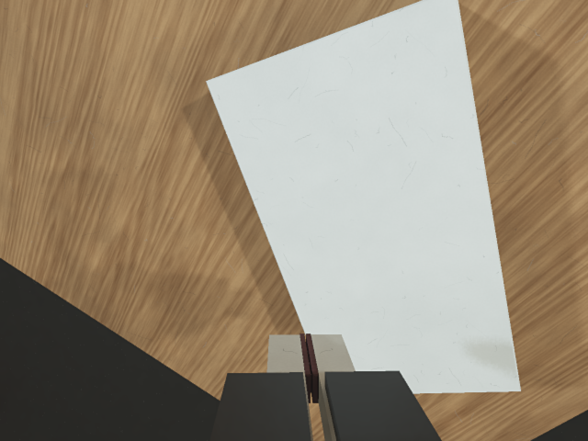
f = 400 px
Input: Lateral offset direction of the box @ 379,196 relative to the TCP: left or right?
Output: To bring the tool in line with the box @ 379,196, nudge it right.
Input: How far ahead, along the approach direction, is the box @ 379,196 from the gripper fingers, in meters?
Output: The along-axis distance from the fingertips to the box @ 379,196 works out to 0.055 m.
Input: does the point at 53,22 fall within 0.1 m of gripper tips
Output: no
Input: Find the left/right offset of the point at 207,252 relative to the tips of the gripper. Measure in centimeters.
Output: The side-to-side move that centers the gripper on the point at 207,252 is 6.9 cm to the left.
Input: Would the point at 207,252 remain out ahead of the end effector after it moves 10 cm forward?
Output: yes
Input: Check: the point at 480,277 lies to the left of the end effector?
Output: no
